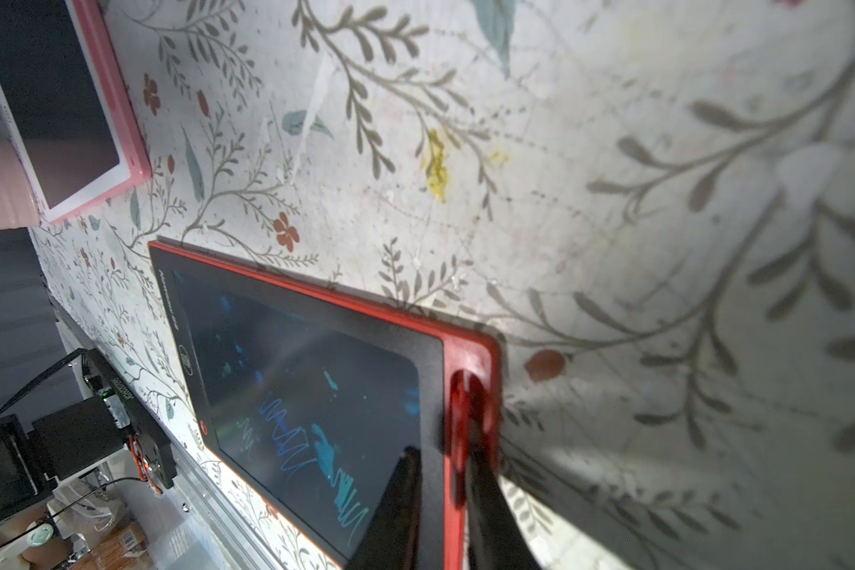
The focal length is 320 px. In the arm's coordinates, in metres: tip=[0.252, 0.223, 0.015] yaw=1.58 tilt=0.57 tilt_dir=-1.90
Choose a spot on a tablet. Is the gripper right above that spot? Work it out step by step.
Tablet: at (320, 375)
Going straight down, the gripper lands at: (448, 464)
Offset right in the picture ≈ -0.060 m
Offset up in the picture ≈ 0.007 m
Picture right, in the arm's axes = (cos(yaw), sin(yaw)) = (cos(1.58), sin(1.58)) = (-0.009, 1.000)
Picture up, in the arm's axes = (-sin(yaw), cos(yaw)) = (-1.000, -0.009)
Move = offset right × picture right + offset up × picture up = -0.060 × (-0.009, 1.000) + 0.007 × (-1.000, -0.009) = (-0.006, -0.060) m
Goal = tip + move = (0.252, 0.223) + (-0.006, -0.060) = (0.246, 0.163) m
Distance to move = √((-0.006)² + (-0.060)²) = 0.060 m
Lined up (within 0.02 m)? 0.060 ≥ 0.02, so no
